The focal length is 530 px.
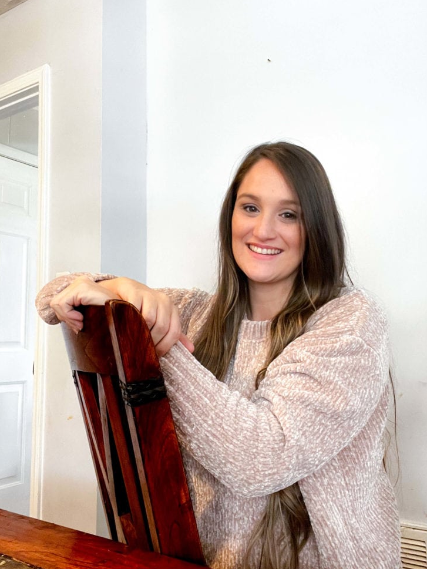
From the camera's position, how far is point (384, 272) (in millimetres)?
1590

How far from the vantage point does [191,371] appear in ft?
2.62

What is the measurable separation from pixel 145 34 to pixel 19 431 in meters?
2.28

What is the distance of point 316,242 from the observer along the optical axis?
1113 mm

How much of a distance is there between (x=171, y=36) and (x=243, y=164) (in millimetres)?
1176

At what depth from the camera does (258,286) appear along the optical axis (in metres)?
1.22

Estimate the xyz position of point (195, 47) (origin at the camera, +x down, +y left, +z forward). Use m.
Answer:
(-0.92, 0.07, 2.08)

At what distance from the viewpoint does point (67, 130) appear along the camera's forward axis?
2079 millimetres

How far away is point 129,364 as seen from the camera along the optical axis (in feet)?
1.97

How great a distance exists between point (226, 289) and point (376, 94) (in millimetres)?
864

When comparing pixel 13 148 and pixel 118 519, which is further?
pixel 13 148

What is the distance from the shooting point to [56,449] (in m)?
1.98

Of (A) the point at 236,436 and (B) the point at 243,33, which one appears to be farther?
(B) the point at 243,33

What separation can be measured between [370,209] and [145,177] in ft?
3.10

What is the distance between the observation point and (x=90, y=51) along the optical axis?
2.04m

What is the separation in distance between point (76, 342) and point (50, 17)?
1934 millimetres

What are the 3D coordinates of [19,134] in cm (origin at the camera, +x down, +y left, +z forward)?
(-91, 118, 324)

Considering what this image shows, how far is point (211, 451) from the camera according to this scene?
0.78m

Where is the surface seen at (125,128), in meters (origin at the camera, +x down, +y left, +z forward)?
(-0.61, 0.34, 2.08)

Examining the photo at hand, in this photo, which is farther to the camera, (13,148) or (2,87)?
(13,148)

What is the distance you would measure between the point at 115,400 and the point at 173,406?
0.46ft

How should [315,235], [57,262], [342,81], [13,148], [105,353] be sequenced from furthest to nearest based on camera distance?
1. [13,148]
2. [57,262]
3. [342,81]
4. [315,235]
5. [105,353]

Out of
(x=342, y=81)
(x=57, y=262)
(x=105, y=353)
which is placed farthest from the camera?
(x=57, y=262)
